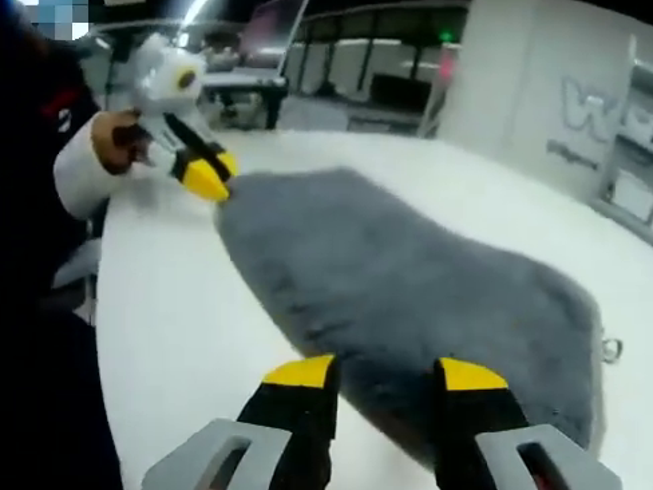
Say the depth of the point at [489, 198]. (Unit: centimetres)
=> 49.8 cm
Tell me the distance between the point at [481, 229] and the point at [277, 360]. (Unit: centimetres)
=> 33.2 cm
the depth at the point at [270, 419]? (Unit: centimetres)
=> 7.1 cm
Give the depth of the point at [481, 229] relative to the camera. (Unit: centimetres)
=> 36.0 cm
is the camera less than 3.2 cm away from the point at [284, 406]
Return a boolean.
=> False
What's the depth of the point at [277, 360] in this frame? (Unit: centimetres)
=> 15.7 cm
